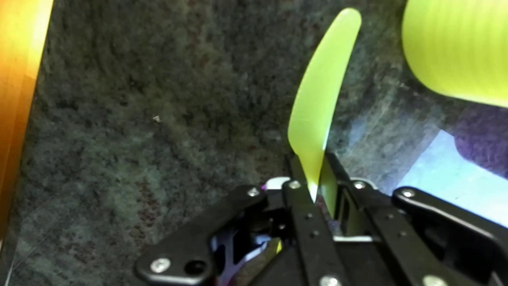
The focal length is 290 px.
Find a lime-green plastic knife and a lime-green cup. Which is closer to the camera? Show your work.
Lime-green plastic knife: pixel (326, 79), depth ≈ 14.9 cm
Lime-green cup: pixel (460, 47), depth ≈ 11.8 cm
Compare the depths: 11.8 < 14.9
Closer: lime-green cup
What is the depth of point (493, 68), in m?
0.109
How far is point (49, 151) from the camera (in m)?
0.168
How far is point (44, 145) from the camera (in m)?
0.167
